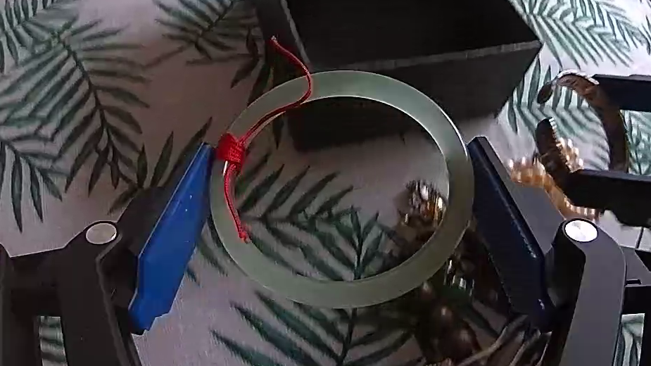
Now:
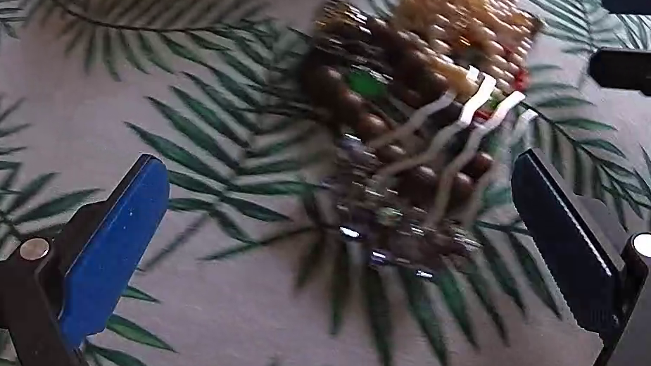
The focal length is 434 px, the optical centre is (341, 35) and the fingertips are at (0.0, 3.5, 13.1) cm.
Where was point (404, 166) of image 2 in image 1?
out of view
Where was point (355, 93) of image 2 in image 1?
[446, 306]
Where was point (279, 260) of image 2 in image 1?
out of view
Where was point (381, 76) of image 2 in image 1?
[469, 283]
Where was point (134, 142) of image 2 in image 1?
[223, 352]
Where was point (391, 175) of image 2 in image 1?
out of view
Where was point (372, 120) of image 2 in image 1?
[463, 336]
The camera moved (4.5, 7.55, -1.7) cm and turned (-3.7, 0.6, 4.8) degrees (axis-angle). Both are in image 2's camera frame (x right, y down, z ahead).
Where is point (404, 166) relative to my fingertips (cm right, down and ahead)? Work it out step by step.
Same point in image 1: out of view, so can't triangulate
Depth ≈ 15.0 cm
Right of the camera ≈ 2.3 cm
Down from the camera ≈ 4.7 cm
From the fingertips = (right, down, depth) - fingertips = (2.3, 4.7, 15.0) - (0.0, 3.5, 13.1) = (2.3, 1.2, 1.9) cm
Would closing now pinch that exact spot? no
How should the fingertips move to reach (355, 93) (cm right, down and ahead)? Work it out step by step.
Same point in image 1: (446, 306)
Lens distortion: too large to triangulate
Depth ≈ 17.3 cm
Right of the camera = (x - centre x) * depth / focal length = (355 - 341) * 17.3 / 434 = 0.6 cm
Down from the camera = (y - centre y) * depth / focal length = (93 - 35) * 17.3 / 434 = 2.3 cm
From the fingertips = (right, down, depth) - fingertips = (0.6, 2.3, 17.3) - (0.0, 3.5, 13.1) = (0.6, -1.2, 4.2) cm
Would closing now pinch that exact spot? no
